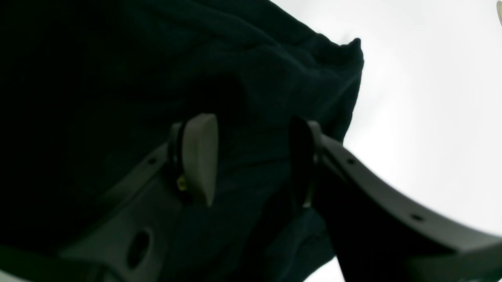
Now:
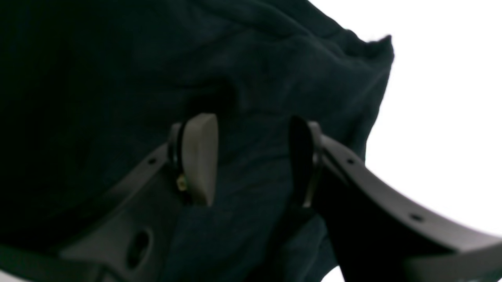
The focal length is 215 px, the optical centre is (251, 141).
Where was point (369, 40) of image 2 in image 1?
[340, 42]
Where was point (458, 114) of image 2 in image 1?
[437, 115]
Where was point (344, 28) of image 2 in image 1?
[316, 32]
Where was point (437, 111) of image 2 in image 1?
[415, 112]
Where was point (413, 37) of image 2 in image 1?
[390, 38]
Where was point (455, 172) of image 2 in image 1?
[435, 172]
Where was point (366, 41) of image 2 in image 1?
[338, 44]
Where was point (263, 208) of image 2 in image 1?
[239, 216]
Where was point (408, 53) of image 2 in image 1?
[385, 54]
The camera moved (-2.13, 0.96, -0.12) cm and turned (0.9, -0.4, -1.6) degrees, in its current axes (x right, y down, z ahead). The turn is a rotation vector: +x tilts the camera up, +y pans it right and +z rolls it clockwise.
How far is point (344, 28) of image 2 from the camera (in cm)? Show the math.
Match in image 1: (316, 32)
Lens distortion: small
Corrected for the turn = (316, 32) rotated by (-0.9, 0.4, 1.6) degrees = (320, 38)
Disparity in x = 320 - 344 = -24 px
Pixels from centre = 320 - 251 = 69 px
Depth = (focal length * move right - pixels from centre * move ahead) / disparity = (215 * (-2.13) - 69 * (-0.12)) / (-24) = (-457.95 - (-8.28)) / (-24) = -449.67 / (-24) = 18.7 cm
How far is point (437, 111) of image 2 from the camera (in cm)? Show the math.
Match in image 1: (415, 112)
Lens distortion: small
Corrected for the turn = (415, 112) rotated by (-0.9, 0.4, 1.6) degrees = (418, 120)
Disparity in x = 418 - 437 = -19 px
Pixels from centre = 418 - 251 = 167 px
Depth = (focal length * move right - pixels from centre * move ahead) / disparity = (215 * (-2.13) - 167 * (-0.12)) / (-19) = (-457.95 - (-20.04)) / (-19) = -437.91 / (-19) = 23.0 cm
